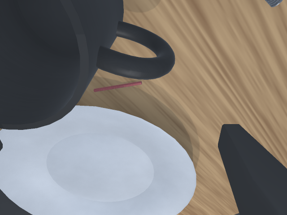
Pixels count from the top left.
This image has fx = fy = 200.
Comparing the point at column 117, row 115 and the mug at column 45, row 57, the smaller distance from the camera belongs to the mug at column 45, row 57.
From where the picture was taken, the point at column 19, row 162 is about 22.6cm away.
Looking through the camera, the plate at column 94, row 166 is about 24.0cm away.
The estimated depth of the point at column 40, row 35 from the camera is 15.6cm.
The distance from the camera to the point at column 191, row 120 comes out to 20.0cm.
